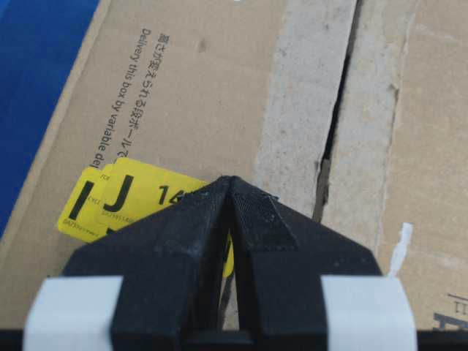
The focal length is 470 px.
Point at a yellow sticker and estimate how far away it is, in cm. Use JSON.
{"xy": [77, 222], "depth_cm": 15.4}
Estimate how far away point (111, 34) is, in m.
0.174
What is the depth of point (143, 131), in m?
0.165
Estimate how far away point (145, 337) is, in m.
0.061
